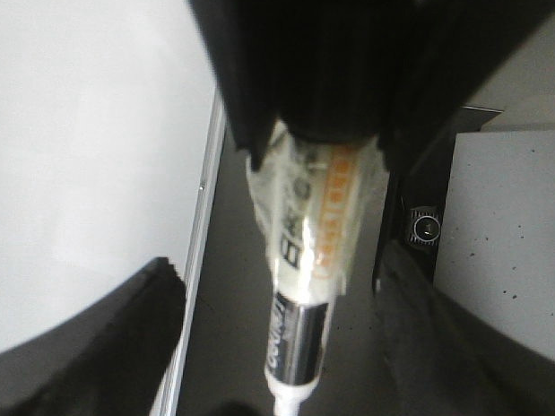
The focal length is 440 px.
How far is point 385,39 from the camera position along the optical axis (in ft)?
0.184

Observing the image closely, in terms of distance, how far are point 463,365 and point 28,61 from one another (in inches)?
11.27

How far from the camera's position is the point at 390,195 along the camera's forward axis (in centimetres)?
102.1

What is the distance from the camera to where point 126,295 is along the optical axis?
94 millimetres

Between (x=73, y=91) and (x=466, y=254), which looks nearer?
(x=73, y=91)

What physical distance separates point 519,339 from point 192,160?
1.633ft

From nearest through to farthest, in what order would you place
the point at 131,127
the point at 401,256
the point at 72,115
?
the point at 401,256 → the point at 72,115 → the point at 131,127

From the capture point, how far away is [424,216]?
863 mm

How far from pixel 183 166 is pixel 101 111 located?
0.085m

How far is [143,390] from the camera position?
0.311 feet

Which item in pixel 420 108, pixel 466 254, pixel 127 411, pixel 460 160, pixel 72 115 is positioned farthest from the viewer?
pixel 460 160

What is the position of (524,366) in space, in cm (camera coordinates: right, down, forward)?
(4.0, 2.6, 7.3)

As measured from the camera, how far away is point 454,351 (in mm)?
80

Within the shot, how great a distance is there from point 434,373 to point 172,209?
1.014ft

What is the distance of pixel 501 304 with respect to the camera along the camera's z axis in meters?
0.637

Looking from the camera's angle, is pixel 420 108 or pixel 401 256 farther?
pixel 401 256

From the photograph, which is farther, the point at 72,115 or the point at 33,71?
the point at 72,115

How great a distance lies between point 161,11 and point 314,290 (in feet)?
1.019

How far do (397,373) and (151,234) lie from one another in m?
0.285

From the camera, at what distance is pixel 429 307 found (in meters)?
0.092

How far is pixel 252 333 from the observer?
42.59 inches

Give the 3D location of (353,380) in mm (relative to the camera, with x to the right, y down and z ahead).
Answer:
(179, 403, 1053)

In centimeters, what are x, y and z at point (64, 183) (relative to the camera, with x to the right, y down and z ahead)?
(-14.1, -1.6, 29.3)
